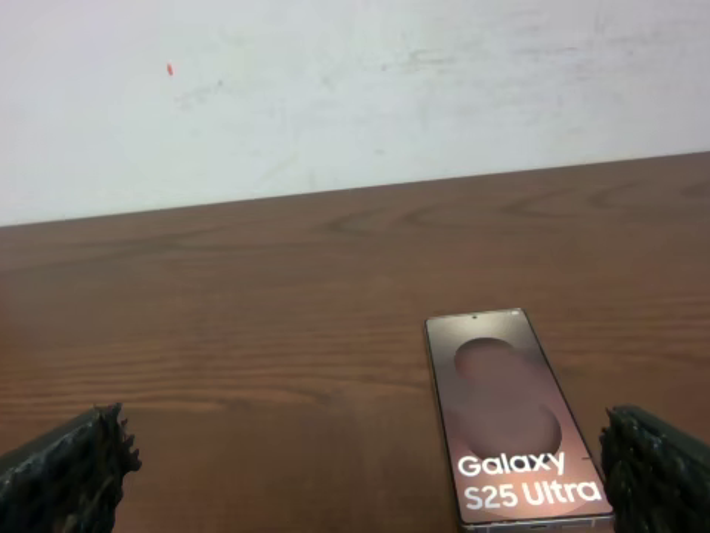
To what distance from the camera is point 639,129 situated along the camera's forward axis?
0.58m

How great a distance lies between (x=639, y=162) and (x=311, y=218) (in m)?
0.41

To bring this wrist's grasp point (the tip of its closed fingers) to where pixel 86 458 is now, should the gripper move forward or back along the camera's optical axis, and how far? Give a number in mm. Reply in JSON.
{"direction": "back", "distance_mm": 25}

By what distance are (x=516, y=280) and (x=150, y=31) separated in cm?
47.0

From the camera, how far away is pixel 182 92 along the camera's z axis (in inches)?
22.01

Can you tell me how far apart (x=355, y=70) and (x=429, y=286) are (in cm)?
28.2

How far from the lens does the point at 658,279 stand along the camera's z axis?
1.292 feet

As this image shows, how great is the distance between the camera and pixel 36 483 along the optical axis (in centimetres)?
6.0

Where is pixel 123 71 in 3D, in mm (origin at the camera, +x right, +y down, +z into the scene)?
(-267, -224, 548)

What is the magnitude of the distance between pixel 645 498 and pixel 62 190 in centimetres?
69.8

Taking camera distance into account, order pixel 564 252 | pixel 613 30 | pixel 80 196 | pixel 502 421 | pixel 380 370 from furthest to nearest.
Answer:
1. pixel 80 196
2. pixel 613 30
3. pixel 564 252
4. pixel 380 370
5. pixel 502 421

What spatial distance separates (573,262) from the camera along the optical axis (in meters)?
0.43

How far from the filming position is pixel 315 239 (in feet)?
1.70

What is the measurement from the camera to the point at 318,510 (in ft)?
0.84

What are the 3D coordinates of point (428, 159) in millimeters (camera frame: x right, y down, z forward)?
(91, -134, 600)

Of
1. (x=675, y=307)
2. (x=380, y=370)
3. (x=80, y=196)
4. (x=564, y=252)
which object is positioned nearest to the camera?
(x=380, y=370)

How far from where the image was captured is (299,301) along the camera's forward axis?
0.42m

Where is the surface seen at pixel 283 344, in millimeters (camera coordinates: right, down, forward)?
(-56, 61, 377)

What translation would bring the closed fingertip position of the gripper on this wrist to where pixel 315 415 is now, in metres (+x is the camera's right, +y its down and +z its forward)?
(-0.024, 0.063, 0.218)

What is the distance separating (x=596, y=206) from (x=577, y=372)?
25.8cm

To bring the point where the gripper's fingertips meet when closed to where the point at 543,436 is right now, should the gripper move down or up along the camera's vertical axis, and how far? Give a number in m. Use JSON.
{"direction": "down", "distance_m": 0.063}

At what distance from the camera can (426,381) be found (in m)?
0.33

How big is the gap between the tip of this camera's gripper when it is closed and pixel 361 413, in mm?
224

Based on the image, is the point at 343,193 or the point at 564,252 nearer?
the point at 564,252

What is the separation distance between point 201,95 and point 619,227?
47.7cm

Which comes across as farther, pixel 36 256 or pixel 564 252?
pixel 36 256

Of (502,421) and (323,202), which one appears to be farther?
(323,202)
